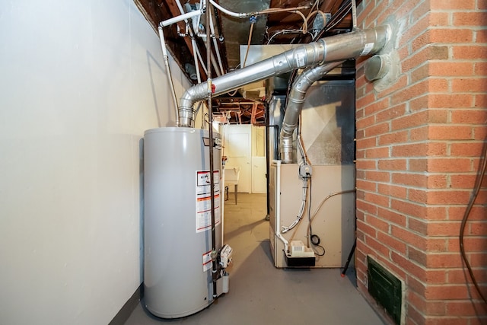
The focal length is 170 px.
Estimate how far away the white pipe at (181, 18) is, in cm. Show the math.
Opposite edges: (158, 25), (203, 10)
True size ~ 33.2 cm
Apparent size = sqrt((203 - 158)**2 + (25 - 10)**2) = 47 px
Depth = focal length * true size / apparent size = 170 * 33.2 / 47 = 120.1 cm
